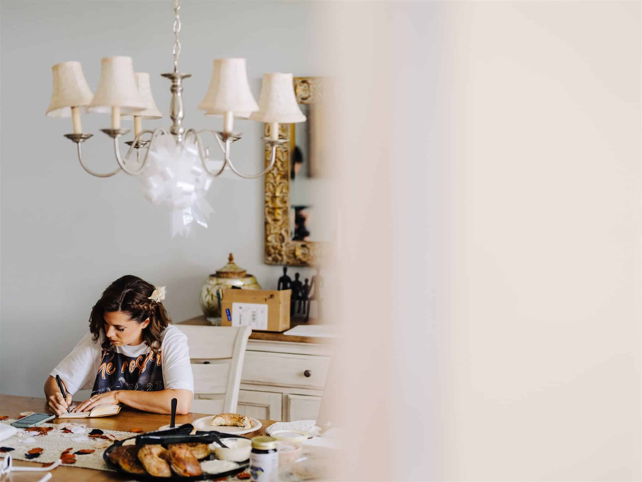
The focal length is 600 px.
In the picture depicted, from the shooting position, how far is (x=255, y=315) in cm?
260

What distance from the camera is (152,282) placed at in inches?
126

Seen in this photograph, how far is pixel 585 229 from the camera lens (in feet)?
0.82

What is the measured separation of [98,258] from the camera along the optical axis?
331cm

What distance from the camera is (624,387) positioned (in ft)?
0.80

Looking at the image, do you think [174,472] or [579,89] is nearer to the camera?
[579,89]

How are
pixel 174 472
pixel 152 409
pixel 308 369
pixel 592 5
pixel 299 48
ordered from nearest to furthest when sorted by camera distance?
pixel 592 5, pixel 174 472, pixel 152 409, pixel 308 369, pixel 299 48

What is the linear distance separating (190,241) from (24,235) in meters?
1.06

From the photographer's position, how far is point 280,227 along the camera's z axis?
2994 millimetres

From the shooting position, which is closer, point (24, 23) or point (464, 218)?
point (464, 218)

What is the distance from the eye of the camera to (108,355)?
2004mm

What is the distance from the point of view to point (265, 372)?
2.52 m

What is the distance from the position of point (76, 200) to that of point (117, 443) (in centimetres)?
230

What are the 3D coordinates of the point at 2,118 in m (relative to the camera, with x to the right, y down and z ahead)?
(-1.82, -0.70, 3.41)

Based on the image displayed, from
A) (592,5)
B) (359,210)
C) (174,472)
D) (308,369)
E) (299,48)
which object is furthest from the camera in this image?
(299,48)

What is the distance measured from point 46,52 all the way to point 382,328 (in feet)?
11.9

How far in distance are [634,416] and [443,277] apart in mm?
95

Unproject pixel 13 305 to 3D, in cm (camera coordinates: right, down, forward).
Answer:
(-180, 37, 349)

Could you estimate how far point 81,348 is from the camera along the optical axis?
2049 mm

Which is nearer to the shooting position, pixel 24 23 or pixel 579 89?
pixel 579 89

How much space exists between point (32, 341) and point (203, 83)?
178cm

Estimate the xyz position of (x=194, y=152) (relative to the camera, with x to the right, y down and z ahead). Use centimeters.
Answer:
(-32, -23, 153)

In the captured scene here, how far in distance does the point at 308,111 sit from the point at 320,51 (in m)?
2.62
